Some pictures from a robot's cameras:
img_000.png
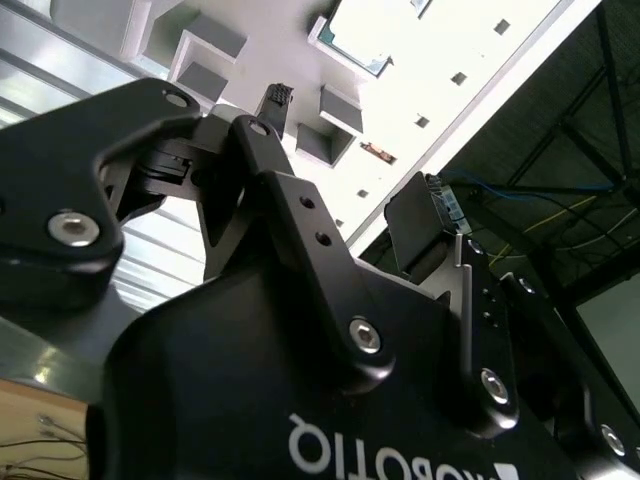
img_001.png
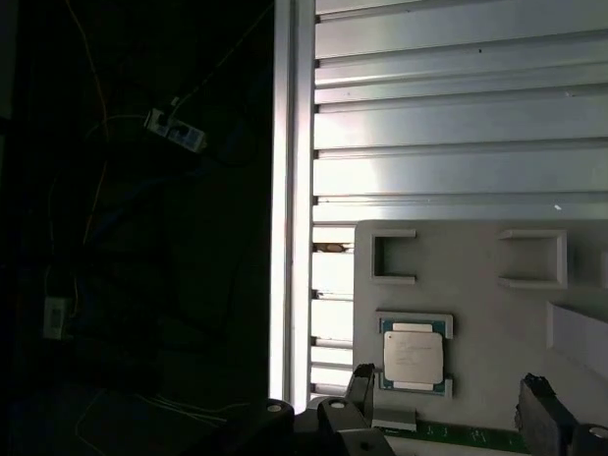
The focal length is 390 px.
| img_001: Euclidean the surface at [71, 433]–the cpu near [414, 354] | 152.0 cm |
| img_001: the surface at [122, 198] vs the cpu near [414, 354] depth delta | 104.9 cm |
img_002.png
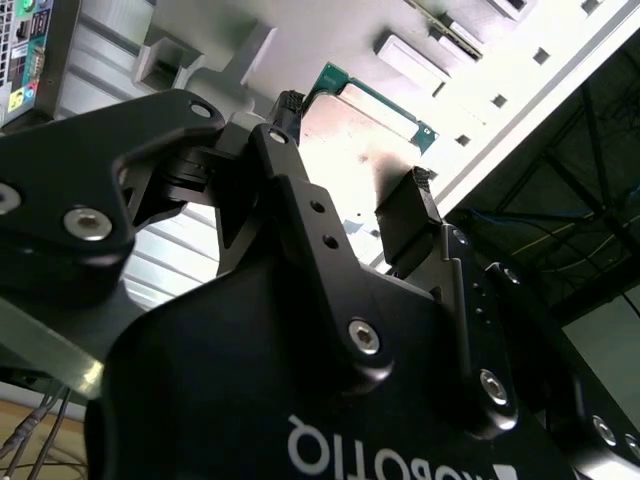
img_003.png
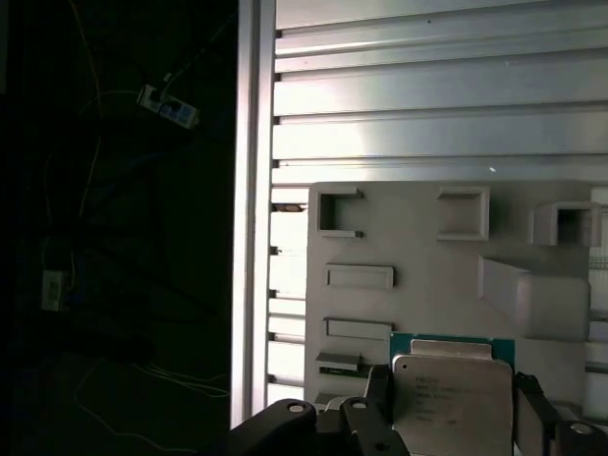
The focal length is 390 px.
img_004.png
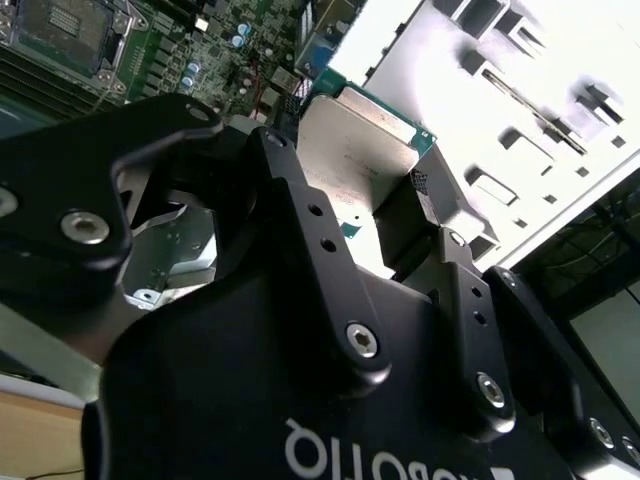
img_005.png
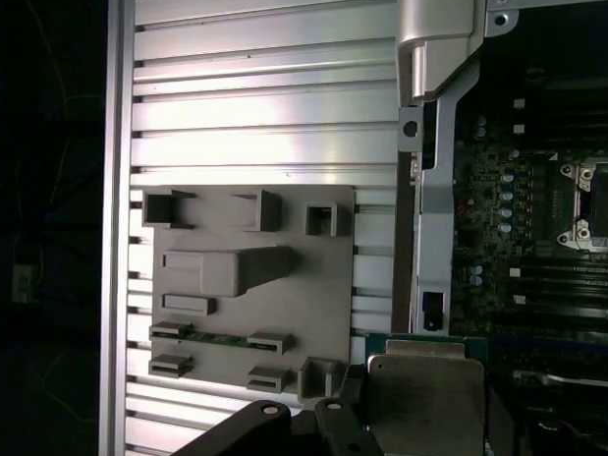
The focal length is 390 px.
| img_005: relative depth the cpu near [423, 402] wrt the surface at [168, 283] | -29.0 cm |
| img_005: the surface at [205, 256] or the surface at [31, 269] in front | The surface at [205, 256] |
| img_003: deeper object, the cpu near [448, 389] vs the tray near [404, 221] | The tray |
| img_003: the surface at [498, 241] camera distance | 29.9 cm |
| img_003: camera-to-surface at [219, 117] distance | 123.5 cm |
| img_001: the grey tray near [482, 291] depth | 28.6 cm |
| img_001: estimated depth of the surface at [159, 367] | 126.0 cm |
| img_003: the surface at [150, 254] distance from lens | 129.0 cm |
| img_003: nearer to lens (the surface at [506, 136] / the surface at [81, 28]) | The surface at [506, 136] |
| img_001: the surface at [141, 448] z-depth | 126.1 cm |
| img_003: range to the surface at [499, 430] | 13.1 cm |
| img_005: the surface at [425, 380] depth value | 12.2 cm |
